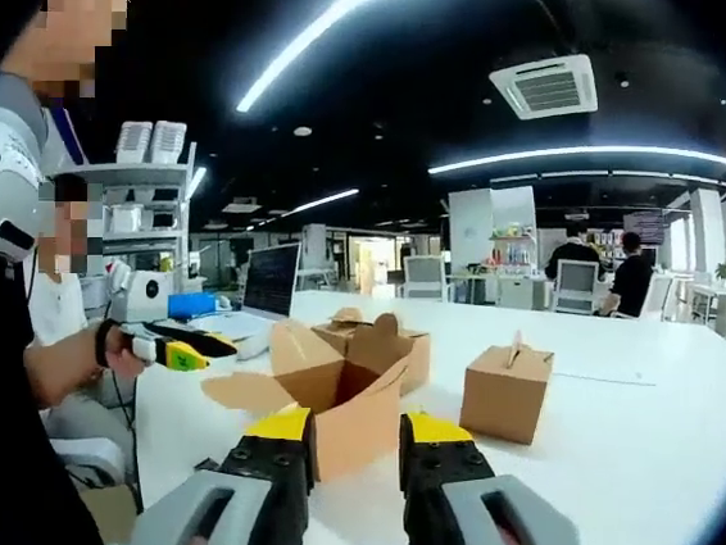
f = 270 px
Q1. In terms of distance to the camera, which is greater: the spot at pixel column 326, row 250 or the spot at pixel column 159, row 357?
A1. spot at pixel column 326, row 250

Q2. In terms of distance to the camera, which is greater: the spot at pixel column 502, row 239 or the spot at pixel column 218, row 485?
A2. spot at pixel column 502, row 239

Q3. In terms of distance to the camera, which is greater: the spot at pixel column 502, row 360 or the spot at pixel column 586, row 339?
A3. spot at pixel column 586, row 339

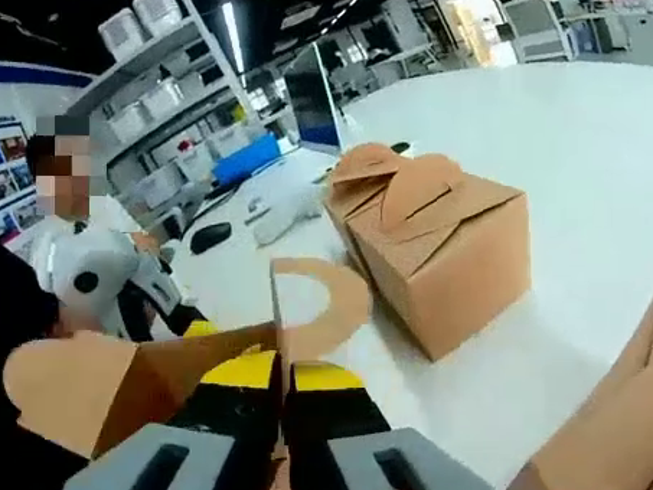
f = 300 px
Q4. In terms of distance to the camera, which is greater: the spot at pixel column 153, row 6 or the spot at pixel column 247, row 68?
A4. spot at pixel column 247, row 68

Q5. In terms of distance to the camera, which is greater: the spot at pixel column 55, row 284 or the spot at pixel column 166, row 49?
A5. spot at pixel column 166, row 49

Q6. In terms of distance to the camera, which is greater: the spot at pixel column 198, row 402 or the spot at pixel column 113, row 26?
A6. spot at pixel column 113, row 26

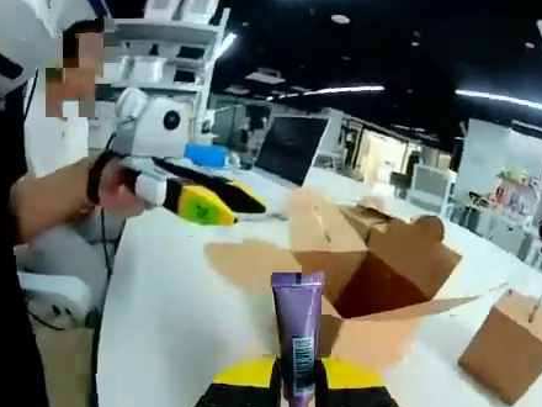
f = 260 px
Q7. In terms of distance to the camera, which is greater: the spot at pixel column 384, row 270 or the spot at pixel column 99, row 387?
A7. spot at pixel column 384, row 270

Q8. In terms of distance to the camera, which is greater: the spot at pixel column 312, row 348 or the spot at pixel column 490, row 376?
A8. spot at pixel column 490, row 376

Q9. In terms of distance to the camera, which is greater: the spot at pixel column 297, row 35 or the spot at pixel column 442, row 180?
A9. spot at pixel column 297, row 35

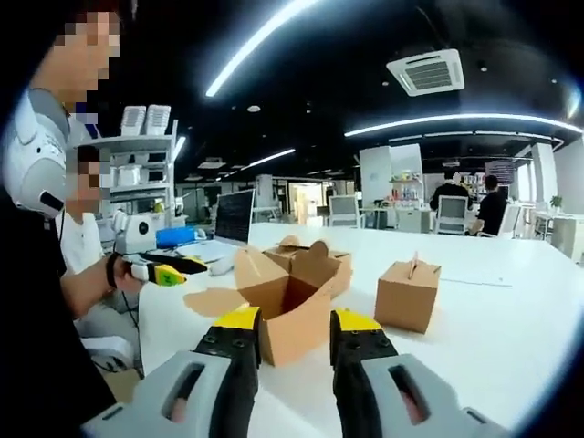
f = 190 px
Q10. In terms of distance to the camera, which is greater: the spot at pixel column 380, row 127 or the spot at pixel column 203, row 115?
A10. spot at pixel column 380, row 127

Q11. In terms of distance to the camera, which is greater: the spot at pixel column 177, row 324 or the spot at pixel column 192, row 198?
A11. spot at pixel column 192, row 198

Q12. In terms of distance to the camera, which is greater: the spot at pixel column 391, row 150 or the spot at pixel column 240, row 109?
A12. spot at pixel column 391, row 150

